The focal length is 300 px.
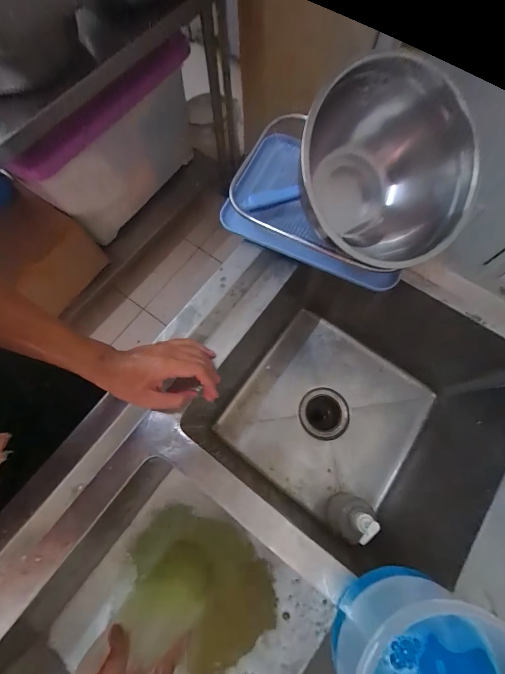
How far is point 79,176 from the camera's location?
134.7 centimetres

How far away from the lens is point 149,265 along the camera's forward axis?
54.82 inches

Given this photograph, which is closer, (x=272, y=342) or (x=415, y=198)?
(x=415, y=198)

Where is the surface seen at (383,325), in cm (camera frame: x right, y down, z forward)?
(29.3, -2.7, 67.3)

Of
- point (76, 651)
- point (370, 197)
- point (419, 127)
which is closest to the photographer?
point (419, 127)

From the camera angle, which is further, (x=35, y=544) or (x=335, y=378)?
(x=335, y=378)

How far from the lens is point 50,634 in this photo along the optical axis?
1.692 ft

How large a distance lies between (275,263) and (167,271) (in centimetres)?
105.9

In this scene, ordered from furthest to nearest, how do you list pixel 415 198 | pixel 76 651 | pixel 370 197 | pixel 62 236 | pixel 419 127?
pixel 62 236, pixel 76 651, pixel 370 197, pixel 415 198, pixel 419 127

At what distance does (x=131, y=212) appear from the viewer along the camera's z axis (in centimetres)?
146.0

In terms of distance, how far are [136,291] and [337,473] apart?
3.700 ft

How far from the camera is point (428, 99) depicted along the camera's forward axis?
0.317 metres

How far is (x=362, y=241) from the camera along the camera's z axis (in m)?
0.470

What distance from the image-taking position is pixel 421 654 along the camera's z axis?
0.314 meters

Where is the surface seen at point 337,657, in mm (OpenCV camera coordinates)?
(92, 344, 323)

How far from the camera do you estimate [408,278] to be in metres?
0.472

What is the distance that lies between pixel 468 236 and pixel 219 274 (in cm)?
36.2

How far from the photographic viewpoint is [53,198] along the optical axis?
1.322 meters

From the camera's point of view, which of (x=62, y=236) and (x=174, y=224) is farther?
(x=174, y=224)

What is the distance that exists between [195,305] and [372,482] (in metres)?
0.536

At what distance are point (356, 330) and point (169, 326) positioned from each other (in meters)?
0.457

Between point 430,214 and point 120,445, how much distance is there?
1.711 ft

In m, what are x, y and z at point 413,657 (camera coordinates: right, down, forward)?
(0.168, 0.336, 0.314)
